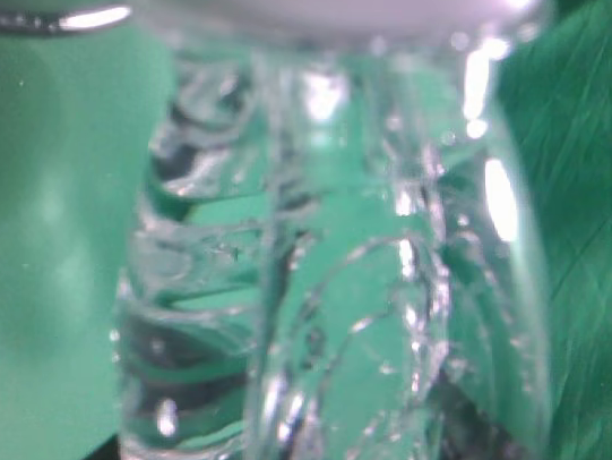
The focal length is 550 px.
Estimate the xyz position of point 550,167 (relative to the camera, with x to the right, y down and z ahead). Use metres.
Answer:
(0.197, -0.051, 0.447)

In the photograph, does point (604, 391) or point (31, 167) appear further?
point (604, 391)

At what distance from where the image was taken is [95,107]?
163 mm

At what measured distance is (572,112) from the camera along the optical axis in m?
0.46

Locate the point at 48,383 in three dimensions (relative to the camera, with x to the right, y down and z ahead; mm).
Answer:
(-76, 45, 166)

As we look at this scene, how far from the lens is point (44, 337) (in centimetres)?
16.2

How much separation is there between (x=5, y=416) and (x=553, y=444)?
34.3 centimetres

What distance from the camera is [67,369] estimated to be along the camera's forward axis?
17.1 centimetres

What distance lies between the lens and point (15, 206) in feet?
0.48

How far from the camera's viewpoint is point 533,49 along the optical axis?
1.625 feet

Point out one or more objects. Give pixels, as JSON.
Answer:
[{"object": "bottle", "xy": [334, 314]}]

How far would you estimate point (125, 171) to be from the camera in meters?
0.18

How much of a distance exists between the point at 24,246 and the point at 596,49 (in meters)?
0.49

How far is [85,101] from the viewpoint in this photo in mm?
159

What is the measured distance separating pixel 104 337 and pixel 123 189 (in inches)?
1.89

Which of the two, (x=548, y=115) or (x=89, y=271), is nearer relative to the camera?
(x=89, y=271)

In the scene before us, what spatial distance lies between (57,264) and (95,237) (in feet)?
0.05

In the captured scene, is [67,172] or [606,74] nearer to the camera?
[67,172]
